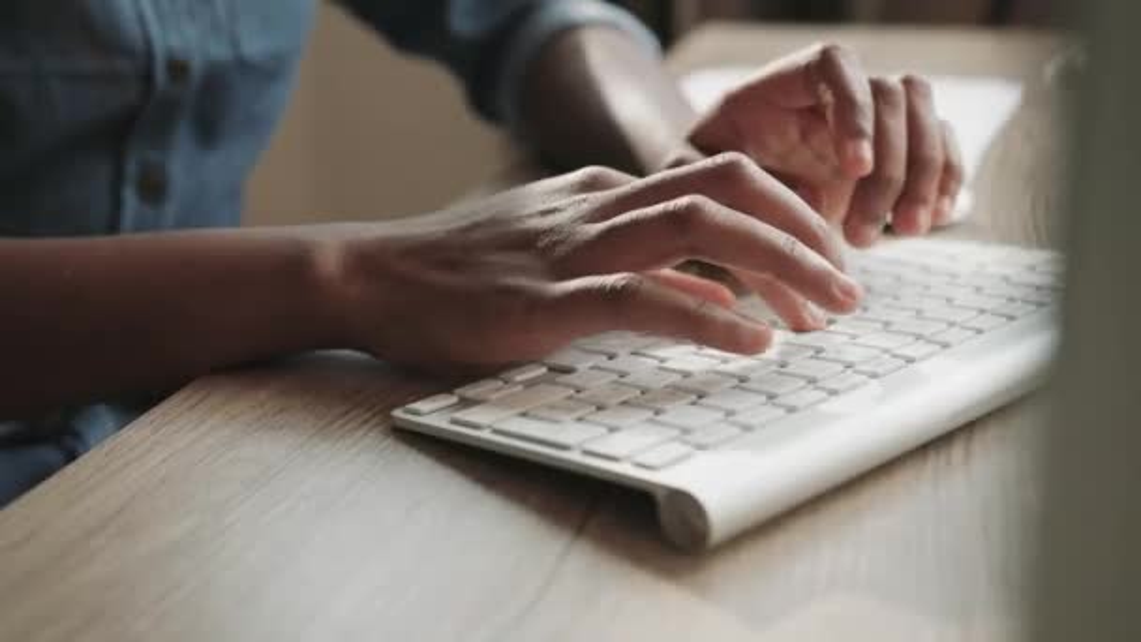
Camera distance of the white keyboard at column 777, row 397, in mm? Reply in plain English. Relative to the camera, the white keyboard at column 777, row 397 sits at a depth of 661 millimeters.
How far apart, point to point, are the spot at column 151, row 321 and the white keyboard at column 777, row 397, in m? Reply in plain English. Straight-line distance, the spot at column 151, row 321 to the white keyboard at column 777, row 397: 0.240 meters.
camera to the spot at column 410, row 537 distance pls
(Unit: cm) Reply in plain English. The distance between the lens and the spot at column 410, row 537 is 61.4 centimeters.
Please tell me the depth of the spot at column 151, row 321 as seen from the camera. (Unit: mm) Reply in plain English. Looking through the camera, the spot at column 151, row 321 is about 744 millimeters away.
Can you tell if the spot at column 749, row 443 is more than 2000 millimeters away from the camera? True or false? false
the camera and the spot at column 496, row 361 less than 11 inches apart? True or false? false
